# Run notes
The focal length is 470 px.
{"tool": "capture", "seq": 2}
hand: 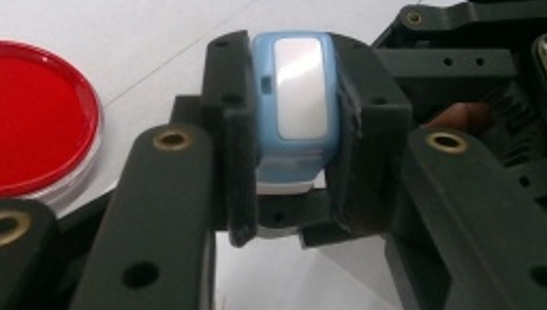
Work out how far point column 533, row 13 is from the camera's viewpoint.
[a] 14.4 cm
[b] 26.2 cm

a

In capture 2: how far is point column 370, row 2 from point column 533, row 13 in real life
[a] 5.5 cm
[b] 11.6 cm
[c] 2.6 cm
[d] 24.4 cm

d

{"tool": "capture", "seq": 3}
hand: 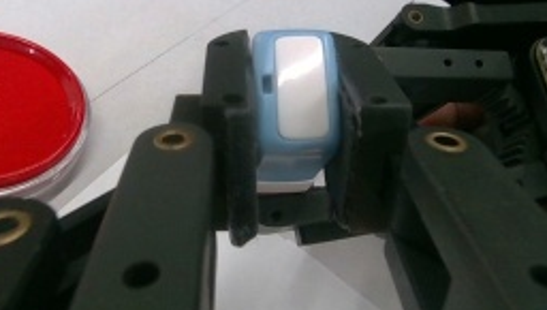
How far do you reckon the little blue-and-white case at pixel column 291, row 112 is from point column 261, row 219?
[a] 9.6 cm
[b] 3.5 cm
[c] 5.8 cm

b

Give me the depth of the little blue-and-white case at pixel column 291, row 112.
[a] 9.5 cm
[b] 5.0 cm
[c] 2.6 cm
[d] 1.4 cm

a

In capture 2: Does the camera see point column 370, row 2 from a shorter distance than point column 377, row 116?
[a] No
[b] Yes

a

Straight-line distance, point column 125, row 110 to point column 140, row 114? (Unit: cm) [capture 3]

0.7 cm

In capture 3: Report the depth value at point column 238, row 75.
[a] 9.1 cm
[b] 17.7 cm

a

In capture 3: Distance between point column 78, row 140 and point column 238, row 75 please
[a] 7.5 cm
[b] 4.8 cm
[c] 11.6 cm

c

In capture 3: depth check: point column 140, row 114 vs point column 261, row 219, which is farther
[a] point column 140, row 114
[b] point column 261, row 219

a

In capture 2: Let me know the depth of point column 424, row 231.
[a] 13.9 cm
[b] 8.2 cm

b

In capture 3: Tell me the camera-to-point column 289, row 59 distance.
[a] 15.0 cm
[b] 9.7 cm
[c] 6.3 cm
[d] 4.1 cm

b

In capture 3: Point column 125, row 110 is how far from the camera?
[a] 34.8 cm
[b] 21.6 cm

b

